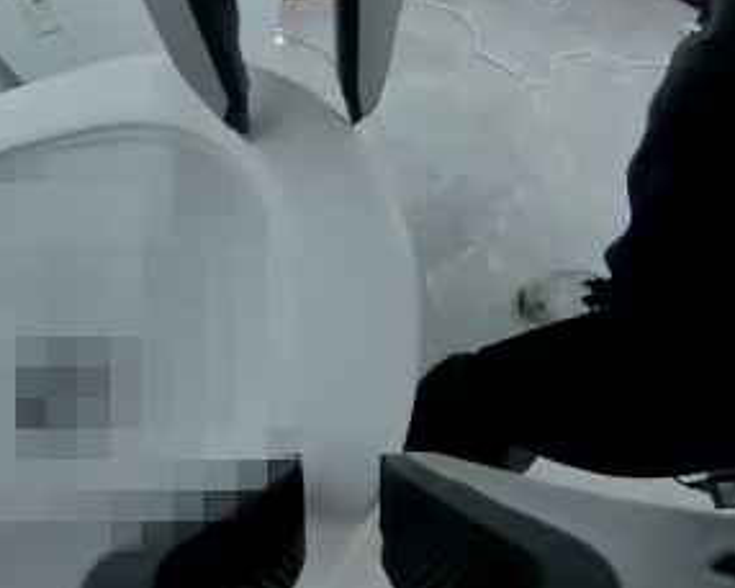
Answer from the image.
pixel (x=384, y=134) z distance from camera (cm) = 74.6
pixel (x=438, y=68) camera range (cm) = 85.5
extra camera distance pixel (x=592, y=8) compared to pixel (x=512, y=173) (cm) = 38.0
point-to-point distance pixel (x=512, y=173)–pixel (x=397, y=124) (cm) = 25.4
which nearer pixel (x=520, y=240) or pixel (x=307, y=62) = pixel (x=520, y=240)
pixel (x=397, y=124) camera depth (cm) = 76.0
pixel (x=384, y=134) distance from pixel (x=520, y=240) (cm) = 33.9
